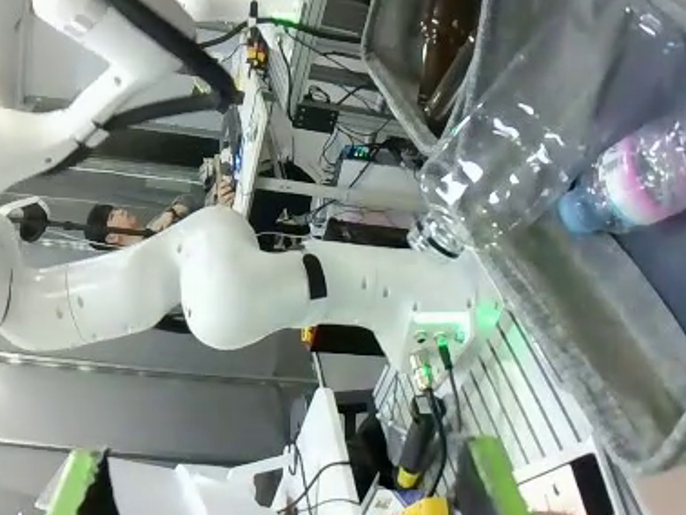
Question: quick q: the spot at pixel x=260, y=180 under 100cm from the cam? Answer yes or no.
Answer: No

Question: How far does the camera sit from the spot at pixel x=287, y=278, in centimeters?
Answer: ~81.9cm

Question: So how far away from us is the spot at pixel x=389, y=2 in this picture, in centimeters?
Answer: ~74.3cm

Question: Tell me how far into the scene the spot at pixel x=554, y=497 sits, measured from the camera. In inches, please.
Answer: ~23.3in

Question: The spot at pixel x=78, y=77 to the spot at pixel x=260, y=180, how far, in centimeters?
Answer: ~344.9cm

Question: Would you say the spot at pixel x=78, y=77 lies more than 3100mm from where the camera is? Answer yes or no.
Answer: Yes

